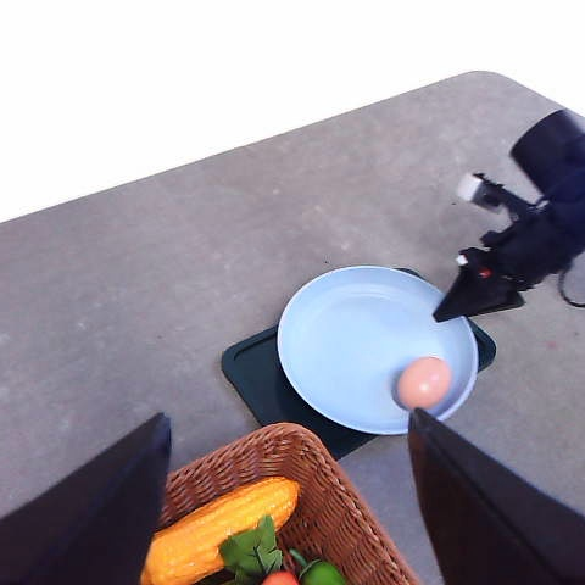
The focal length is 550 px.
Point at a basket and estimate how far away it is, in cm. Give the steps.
Pixel: (333, 527)
Edges: (288, 548), (320, 442)
Size in pixels = sqrt((320 - 288)^2 + (548 - 442)^2) = 111 px
True size ≈ 9.0 cm
Distance = focal length * true size / size in pixels = 550 * 9.0 / 111 = 44.6 cm
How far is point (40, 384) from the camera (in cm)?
57.2
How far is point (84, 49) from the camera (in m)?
0.684
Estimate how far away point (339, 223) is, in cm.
77.6
